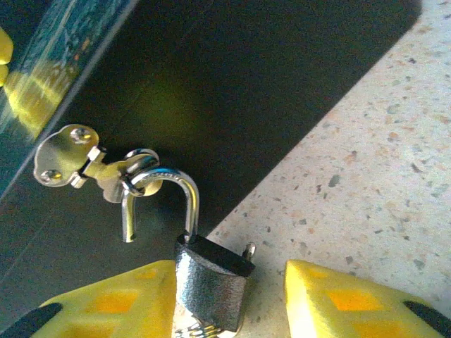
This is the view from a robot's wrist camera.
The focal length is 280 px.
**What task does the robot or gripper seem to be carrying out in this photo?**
It seems to be handling an open padlock that hangs on a metal hasp.

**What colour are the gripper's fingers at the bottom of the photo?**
Yellow with orange and black parts

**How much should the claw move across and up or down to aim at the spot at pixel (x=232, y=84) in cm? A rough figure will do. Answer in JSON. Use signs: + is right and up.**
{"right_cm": 0, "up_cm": 6}

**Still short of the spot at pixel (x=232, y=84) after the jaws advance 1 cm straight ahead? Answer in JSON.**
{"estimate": true}

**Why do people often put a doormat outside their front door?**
It lets people wipe dirt and water off their shoes before going inside.

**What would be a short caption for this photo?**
Unlocked padlock on a dark panel's latch

